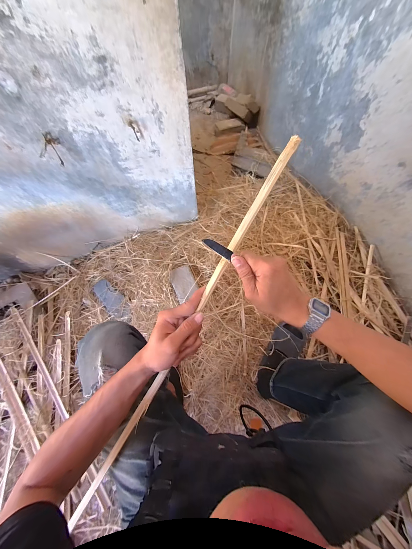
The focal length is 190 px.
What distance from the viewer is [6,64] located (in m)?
0.434

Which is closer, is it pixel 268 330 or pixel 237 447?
pixel 237 447

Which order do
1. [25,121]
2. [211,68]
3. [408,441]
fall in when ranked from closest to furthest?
[408,441], [25,121], [211,68]

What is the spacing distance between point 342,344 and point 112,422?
37.5cm

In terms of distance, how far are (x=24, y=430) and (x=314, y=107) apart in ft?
6.101

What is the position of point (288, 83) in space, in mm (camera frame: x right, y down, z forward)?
(464, -1079, 1098)

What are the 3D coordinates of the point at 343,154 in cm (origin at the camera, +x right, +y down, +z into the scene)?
(63.9, -56.1, 90.6)

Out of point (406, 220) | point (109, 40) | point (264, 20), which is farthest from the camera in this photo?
point (264, 20)

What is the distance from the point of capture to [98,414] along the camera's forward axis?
0.299m

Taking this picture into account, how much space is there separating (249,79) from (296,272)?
1.508 meters

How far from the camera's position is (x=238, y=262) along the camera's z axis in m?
0.308

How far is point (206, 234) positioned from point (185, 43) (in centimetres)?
152.8

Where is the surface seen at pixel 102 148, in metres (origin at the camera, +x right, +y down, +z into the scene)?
(-0.340, -0.413, 0.638)

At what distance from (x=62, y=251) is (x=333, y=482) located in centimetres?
123.3

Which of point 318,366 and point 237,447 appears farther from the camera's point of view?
point 318,366

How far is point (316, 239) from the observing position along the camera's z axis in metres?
0.913

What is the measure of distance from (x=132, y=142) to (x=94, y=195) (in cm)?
26.9

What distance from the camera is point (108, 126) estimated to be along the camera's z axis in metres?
0.596

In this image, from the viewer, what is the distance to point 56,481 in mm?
279

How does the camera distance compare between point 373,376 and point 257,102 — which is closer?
point 373,376

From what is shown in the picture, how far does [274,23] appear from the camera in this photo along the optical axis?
1074mm

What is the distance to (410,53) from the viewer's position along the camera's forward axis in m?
0.614

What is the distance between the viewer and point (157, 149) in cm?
69.9
